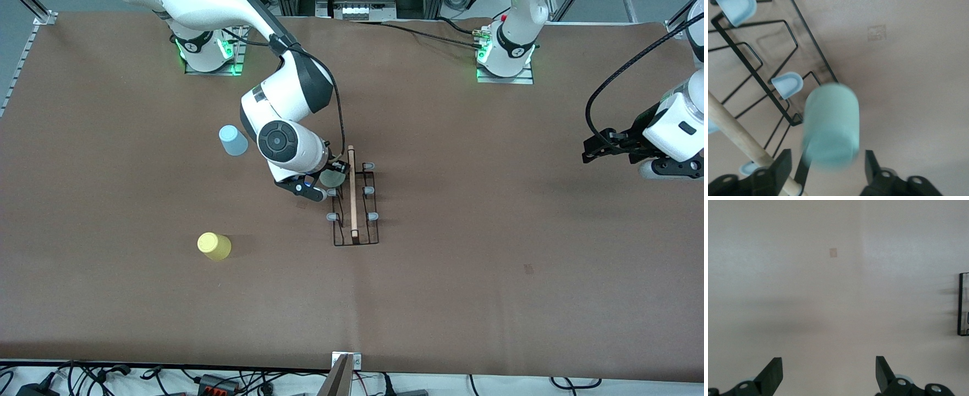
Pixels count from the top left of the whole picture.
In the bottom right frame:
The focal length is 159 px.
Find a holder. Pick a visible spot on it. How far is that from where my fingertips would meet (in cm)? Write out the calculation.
Where the fingertips would meet: pixel (829, 359), depth ≈ 16.4 cm
Holder: pixel (962, 304), depth ≈ 55.5 cm
Ahead = object depth - fingertip depth = 55.5 - 16.4 = 39.1 cm
Right of the fingertips ≈ 44.6 cm
Down from the fingertips ≈ -4.5 cm
Total distance = √(ahead² + right² + down²) = √(39.1² + 44.6² + (-4.5)²) = 59.5 cm
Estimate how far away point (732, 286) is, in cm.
53.9
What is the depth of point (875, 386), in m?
0.60
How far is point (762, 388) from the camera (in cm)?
11.3
